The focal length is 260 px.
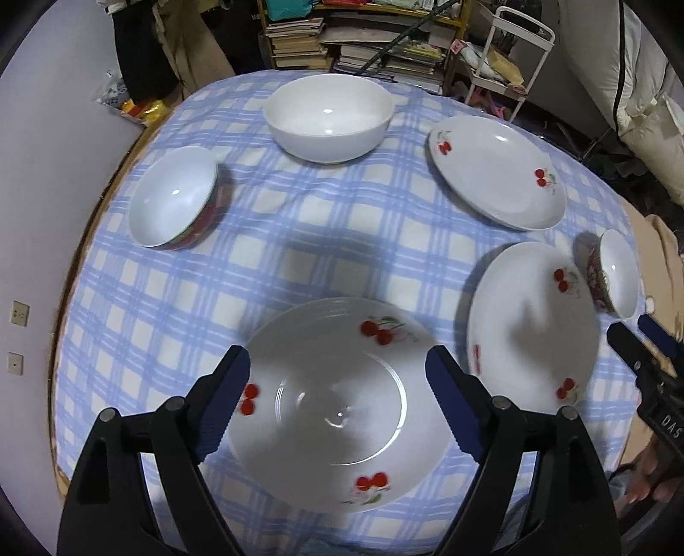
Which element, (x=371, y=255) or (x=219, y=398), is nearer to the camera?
(x=219, y=398)

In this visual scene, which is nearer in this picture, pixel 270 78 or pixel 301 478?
pixel 301 478

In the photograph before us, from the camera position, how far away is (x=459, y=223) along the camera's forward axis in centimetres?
24.7

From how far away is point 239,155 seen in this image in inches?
10.88

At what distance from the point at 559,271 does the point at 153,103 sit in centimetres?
122.9

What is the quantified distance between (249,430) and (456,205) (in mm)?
293

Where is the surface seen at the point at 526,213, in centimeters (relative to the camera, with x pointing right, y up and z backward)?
(22.3, 7.8, -24.9)

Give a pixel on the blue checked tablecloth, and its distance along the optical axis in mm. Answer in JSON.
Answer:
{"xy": [342, 214], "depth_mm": 247}

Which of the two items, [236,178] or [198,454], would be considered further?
[236,178]

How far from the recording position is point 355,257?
23.5cm

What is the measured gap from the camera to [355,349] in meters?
0.203

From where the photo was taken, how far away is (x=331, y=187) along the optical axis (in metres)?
0.258

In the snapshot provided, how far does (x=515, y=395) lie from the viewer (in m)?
0.198

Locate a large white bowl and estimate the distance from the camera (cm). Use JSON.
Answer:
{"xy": [327, 116], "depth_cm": 27.8}

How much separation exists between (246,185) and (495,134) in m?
0.338

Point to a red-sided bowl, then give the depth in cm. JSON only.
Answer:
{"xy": [180, 197], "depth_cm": 25.1}

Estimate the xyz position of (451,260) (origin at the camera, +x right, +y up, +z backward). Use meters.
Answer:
(0.107, 0.017, -0.235)

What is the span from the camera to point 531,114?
2.832 ft

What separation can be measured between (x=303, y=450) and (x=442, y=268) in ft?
0.672

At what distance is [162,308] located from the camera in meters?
0.226
